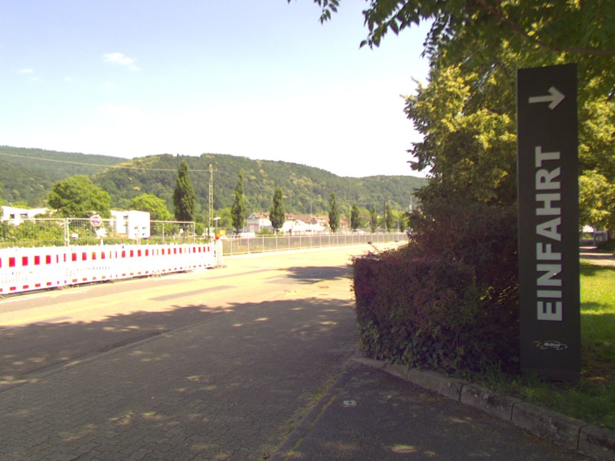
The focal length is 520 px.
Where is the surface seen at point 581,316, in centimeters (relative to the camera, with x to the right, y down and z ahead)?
(244, 75, 485)

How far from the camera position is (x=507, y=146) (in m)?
14.6

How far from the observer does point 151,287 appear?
582 inches

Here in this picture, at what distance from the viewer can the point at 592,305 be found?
4.96 m

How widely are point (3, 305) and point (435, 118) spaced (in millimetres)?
12578

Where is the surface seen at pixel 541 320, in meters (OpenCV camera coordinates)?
(2.13, 0.80, 4.95)

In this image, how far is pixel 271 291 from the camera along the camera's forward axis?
47.3ft

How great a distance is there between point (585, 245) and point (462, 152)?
14.1m

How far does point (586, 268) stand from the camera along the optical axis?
4865 millimetres

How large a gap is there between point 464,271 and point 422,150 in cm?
1368

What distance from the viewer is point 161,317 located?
9.89 meters

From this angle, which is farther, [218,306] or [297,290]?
[297,290]

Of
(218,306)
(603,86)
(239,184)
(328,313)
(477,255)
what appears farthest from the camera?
(239,184)

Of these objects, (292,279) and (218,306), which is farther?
(292,279)

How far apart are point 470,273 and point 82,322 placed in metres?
7.17

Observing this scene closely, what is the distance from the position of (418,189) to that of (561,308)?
1291 centimetres

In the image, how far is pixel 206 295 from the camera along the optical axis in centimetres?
1309

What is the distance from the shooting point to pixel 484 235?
552 cm

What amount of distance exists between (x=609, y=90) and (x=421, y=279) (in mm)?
2080

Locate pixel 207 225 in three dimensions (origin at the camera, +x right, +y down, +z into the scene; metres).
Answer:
(-11.52, -0.61, 58.83)

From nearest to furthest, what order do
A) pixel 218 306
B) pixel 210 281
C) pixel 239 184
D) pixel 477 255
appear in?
1. pixel 477 255
2. pixel 218 306
3. pixel 210 281
4. pixel 239 184

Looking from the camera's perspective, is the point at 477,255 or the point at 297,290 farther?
the point at 297,290

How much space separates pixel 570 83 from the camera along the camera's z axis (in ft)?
16.2
